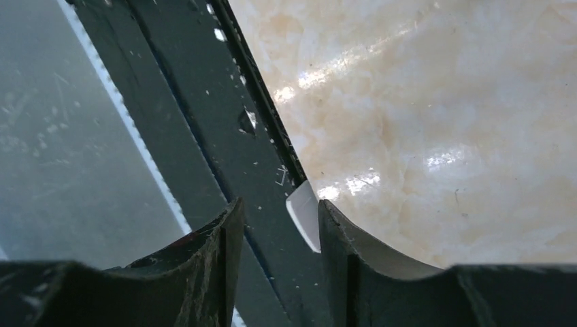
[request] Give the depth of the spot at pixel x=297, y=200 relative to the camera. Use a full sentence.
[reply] The depth of the spot at pixel x=297, y=200 is 0.221 metres.
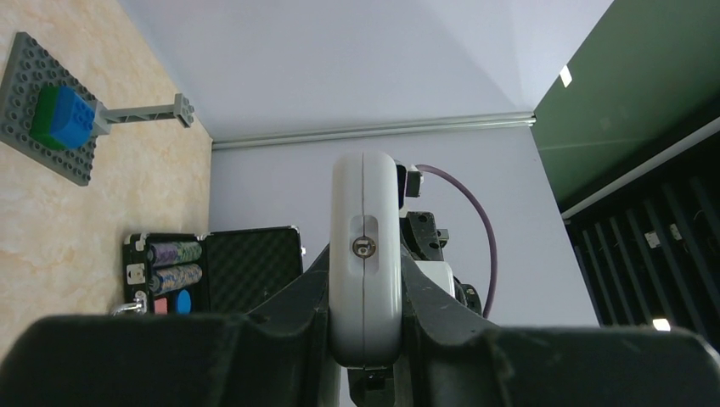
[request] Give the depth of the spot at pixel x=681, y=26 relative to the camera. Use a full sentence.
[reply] The depth of the spot at pixel x=681, y=26 is 1.194 metres.
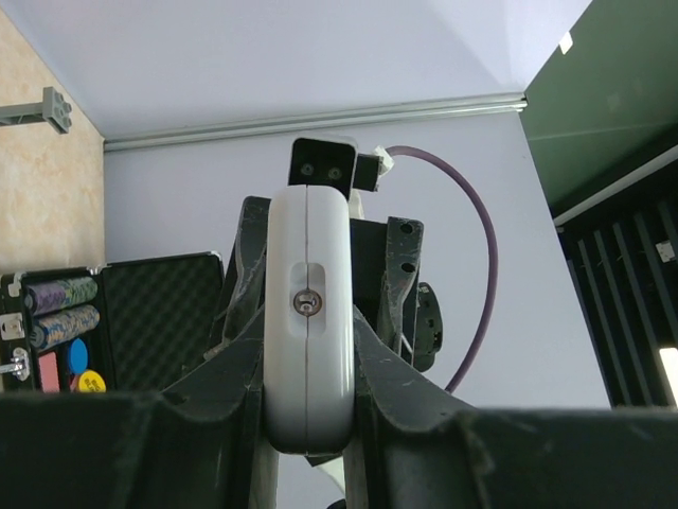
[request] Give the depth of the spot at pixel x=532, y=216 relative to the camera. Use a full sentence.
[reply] The depth of the spot at pixel x=532, y=216 is 1.013 metres.
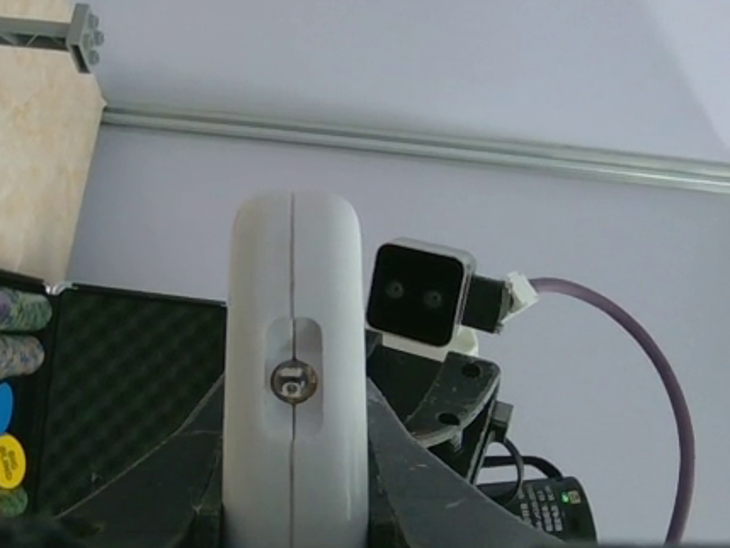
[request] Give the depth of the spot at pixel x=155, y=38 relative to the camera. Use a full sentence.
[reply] The depth of the spot at pixel x=155, y=38 is 0.902 metres.
